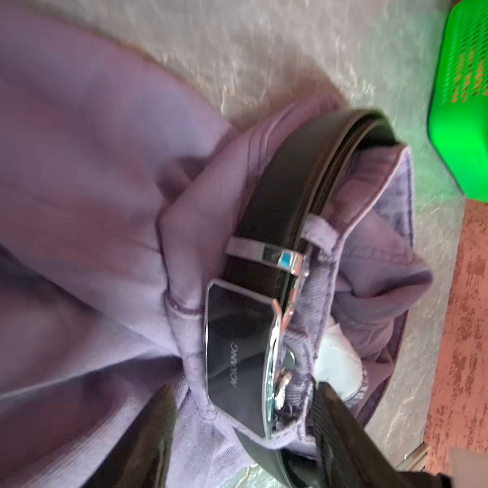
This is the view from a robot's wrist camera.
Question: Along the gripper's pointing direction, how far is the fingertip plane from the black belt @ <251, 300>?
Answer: Something like 32 mm.

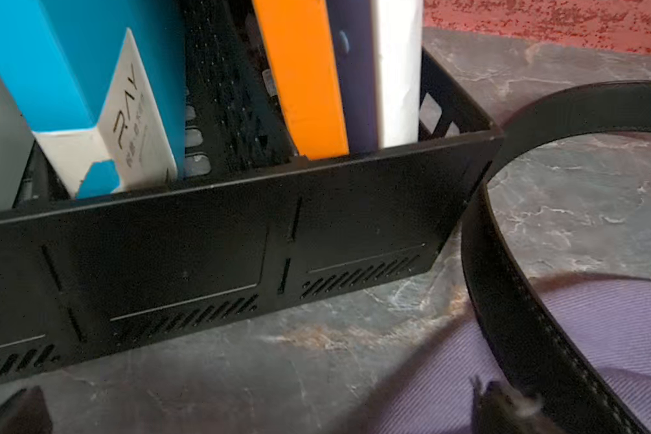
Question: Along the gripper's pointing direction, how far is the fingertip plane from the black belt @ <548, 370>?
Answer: Something like 52 mm.

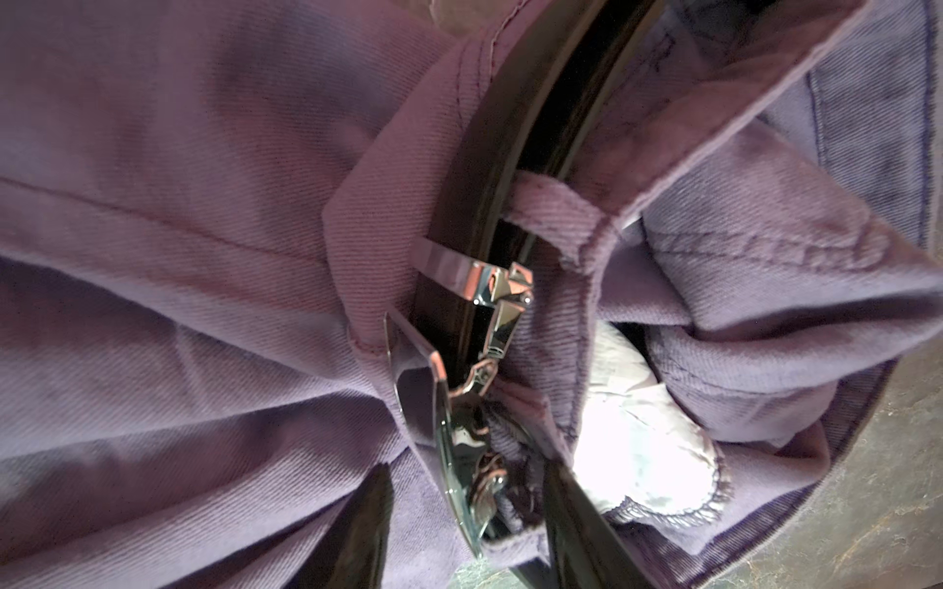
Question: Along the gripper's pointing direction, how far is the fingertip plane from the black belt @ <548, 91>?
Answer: Something like 20 mm.

